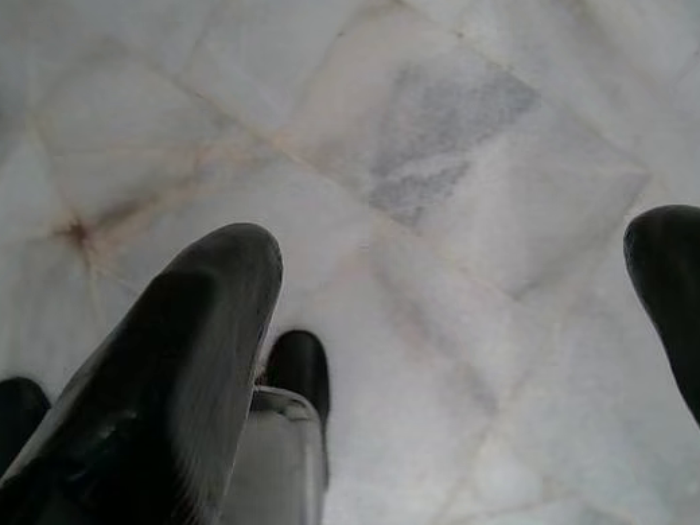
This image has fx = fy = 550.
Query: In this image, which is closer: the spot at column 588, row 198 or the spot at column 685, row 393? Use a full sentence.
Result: Of the two, the spot at column 588, row 198 and the spot at column 685, row 393, the one nearest the camera is the spot at column 685, row 393.
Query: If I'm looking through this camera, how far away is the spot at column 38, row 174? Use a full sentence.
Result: Along the camera's viewing axis, the spot at column 38, row 174 is 639 millimetres out.
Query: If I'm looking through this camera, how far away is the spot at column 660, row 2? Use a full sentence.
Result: From the viewpoint of this photo, the spot at column 660, row 2 is 703 millimetres away.
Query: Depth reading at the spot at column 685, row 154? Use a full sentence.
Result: The camera sees the spot at column 685, row 154 at a depth of 687 millimetres.
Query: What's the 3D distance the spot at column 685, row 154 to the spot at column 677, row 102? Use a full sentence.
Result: The actual distance between the spot at column 685, row 154 and the spot at column 677, row 102 is close to 69 millimetres.
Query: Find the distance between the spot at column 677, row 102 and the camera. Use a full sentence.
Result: The distance from the camera to the spot at column 677, row 102 is 692 millimetres.
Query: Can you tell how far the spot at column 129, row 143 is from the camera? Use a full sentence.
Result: The distance from the camera to the spot at column 129, row 143 is 648 millimetres.
